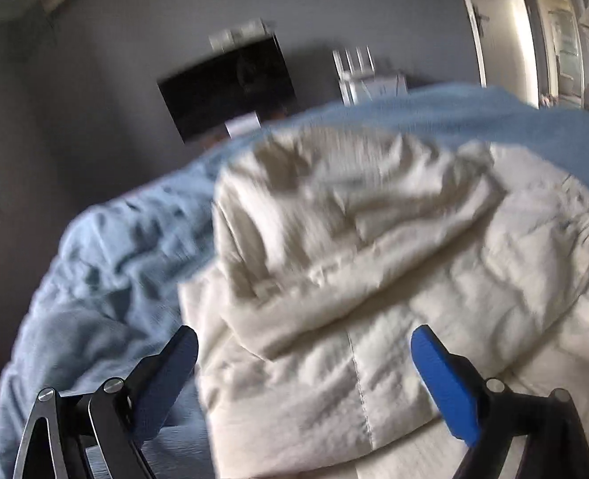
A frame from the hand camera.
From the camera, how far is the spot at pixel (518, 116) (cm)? 38.6 centimetres
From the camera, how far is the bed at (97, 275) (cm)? 45.6 centimetres
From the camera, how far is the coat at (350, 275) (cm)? 18.9 centimetres
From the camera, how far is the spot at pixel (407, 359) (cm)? 14.8 centimetres
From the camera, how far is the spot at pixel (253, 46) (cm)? 125.4 centimetres
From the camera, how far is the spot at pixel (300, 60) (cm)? 145.9 centimetres
